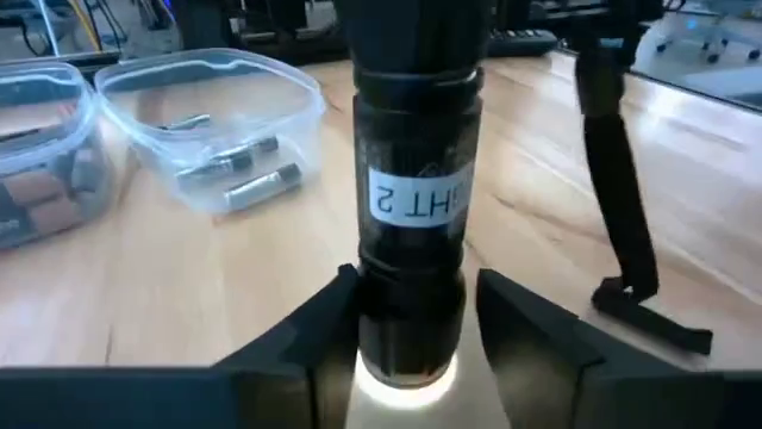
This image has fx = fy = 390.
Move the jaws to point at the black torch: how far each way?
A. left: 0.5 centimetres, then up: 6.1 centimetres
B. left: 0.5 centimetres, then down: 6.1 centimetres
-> A
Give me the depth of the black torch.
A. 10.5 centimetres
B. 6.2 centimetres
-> B
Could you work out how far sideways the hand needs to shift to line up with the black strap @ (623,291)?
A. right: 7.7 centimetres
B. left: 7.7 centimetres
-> A
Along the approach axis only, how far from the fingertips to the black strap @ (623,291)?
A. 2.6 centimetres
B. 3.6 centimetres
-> A
